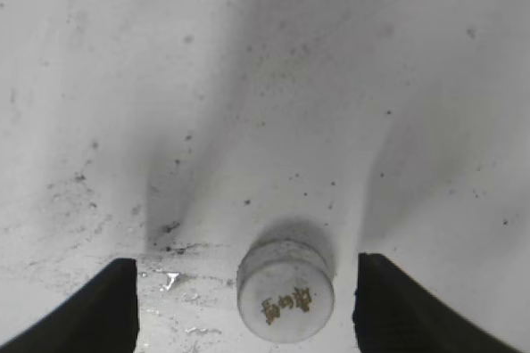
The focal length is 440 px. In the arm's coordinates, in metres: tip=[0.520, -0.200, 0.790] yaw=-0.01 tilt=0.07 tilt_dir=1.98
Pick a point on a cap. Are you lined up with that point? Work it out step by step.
Cap: at (285, 291)
Spot straight below the gripper: (249, 282)
Offset right in the image ≈ 0.011 m
Offset up in the image ≈ -0.002 m
Image right, in the arm's axes = (cos(yaw), sin(yaw)) = (cos(-0.01), sin(-0.01)) = (1.000, -0.010)
Image up, in the arm's axes = (-sin(yaw), cos(yaw)) = (0.010, 1.000)
Move = offset right · image right + offset up · image up = 0.011 · (1.000, -0.010) + (-0.002) · (0.010, 1.000) = (0.011, -0.002) m
Target = tip + move = (0.520, -0.200) + (0.011, -0.002) = (0.531, -0.202) m
Length of the move = √(0.011² + (-0.002)²) = 0.011 m
Lined up (within 0.02 m)? 0.011 < 0.02, so yes
